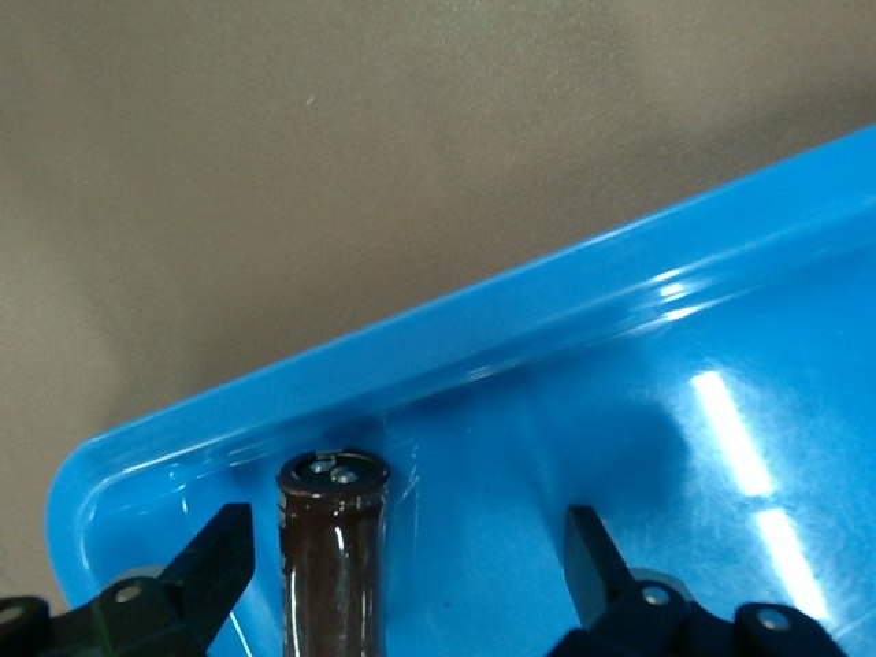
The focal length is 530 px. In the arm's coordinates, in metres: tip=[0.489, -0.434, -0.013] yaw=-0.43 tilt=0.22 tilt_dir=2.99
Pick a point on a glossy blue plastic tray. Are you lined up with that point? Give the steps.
Glossy blue plastic tray: pixel (671, 375)
Spot straight below the gripper: (409, 534)
Offset right in the image ≈ 0.072 m
Offset up in the image ≈ 0.055 m
Image right, in the arm's axes = (cos(yaw), sin(yaw)) = (cos(-0.43), sin(-0.43)) = (0.909, -0.417)
Image up, in the arm's axes = (-sin(yaw), cos(yaw)) = (0.417, 0.909)
Move = offset right * image right + offset up * image up = 0.072 * (0.909, -0.417) + 0.055 * (0.417, 0.909) = (0.088, 0.020) m
Target = tip + move = (0.489, -0.434) + (0.088, 0.020) = (0.577, -0.414) m
Distance to move = sqrt(0.088^2 + 0.020^2) = 0.090 m
Lined up (within 0.02 m)? 0.090 >= 0.02, so no
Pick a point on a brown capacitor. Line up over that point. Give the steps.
Brown capacitor: pixel (333, 492)
Spot straight below the gripper: (409, 534)
Offset right in the image ≈ -0.009 m
Offset up in the image ≈ 0.028 m
Image right, in the arm's axes = (cos(yaw), sin(yaw)) = (cos(-0.43), sin(-0.43)) = (0.909, -0.417)
Image up, in the arm's axes = (-sin(yaw), cos(yaw)) = (0.417, 0.909)
Move = offset right * image right + offset up * image up = -0.009 * (0.909, -0.417) + 0.028 * (0.417, 0.909) = (0.003, 0.029) m
Target = tip + move = (0.489, -0.434) + (0.003, 0.029) = (0.492, -0.405) m
Distance to move = sqrt(0.003^2 + 0.029^2) = 0.029 m
Lined up already (within 0.02 m)? 0.029 >= 0.02, so no
